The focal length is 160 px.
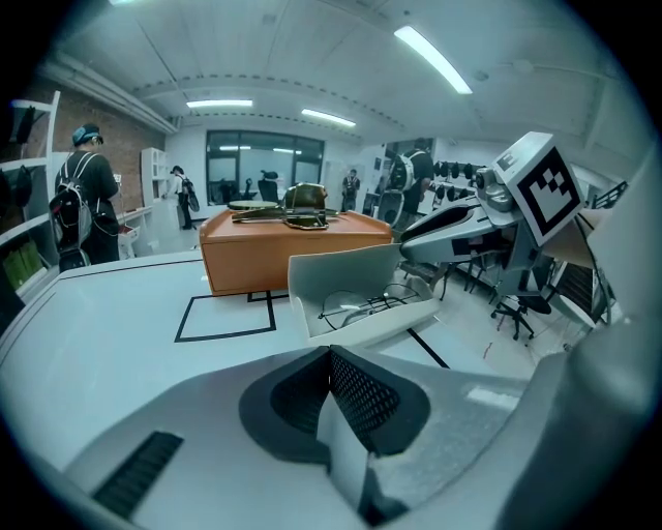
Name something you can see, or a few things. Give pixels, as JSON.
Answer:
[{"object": "case", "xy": [365, 329]}, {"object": "glasses", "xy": [363, 306]}]

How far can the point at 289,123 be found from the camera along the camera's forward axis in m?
3.424

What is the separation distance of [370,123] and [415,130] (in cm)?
108.7

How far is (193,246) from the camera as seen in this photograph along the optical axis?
2218 mm

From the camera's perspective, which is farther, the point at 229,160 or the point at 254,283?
the point at 229,160

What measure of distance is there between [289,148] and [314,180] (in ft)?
4.163

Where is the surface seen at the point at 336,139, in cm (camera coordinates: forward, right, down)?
(409.3, 20.2, -399.5)

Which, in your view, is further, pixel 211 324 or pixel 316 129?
pixel 316 129

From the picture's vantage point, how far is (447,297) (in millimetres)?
1603

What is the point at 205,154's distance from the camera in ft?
9.802

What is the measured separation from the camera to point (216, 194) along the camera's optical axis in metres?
3.637

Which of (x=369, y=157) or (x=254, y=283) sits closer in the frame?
(x=254, y=283)

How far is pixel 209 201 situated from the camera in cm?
360.9

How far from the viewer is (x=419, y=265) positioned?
5.016ft

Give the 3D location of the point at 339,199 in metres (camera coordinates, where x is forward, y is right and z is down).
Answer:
(4.724, 0.304, -2.141)

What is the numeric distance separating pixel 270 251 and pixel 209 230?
0.072 meters

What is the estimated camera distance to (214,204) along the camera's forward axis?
146.38 inches

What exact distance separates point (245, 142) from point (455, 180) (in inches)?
200.72
